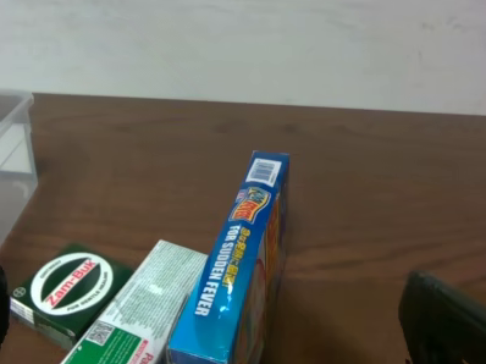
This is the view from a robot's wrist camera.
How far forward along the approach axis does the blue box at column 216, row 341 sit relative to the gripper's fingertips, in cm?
Approx. 4.2 cm.
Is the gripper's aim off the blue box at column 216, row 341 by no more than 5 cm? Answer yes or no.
No.
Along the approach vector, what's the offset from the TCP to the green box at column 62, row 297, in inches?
Approx. 5.1 in.
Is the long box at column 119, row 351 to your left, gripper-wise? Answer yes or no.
Yes.
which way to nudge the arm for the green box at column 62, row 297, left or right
Left.
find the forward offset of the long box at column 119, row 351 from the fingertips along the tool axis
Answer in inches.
Approx. 3.6 in.
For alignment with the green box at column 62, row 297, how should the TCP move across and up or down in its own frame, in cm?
Left by 9.6 cm; down by 12.6 cm.
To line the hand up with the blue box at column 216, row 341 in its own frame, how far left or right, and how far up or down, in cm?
Right by 0.5 cm; down by 6.3 cm.
